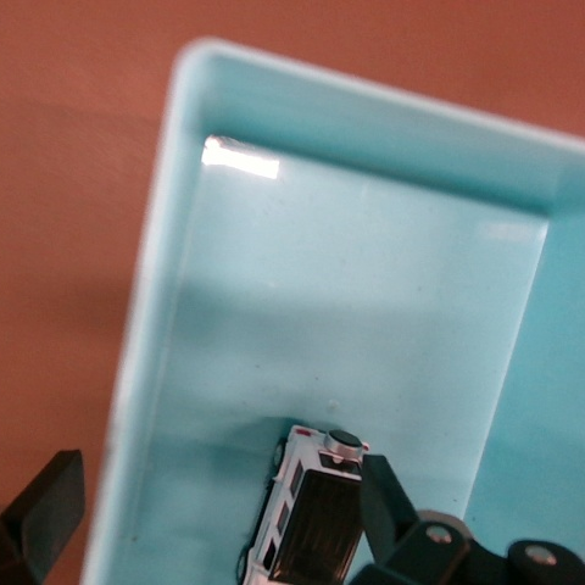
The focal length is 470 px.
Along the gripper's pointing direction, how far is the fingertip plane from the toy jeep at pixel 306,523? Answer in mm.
82 millimetres.
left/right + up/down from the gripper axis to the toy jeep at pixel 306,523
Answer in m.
Right by 0.038 metres, down by 0.074 metres.
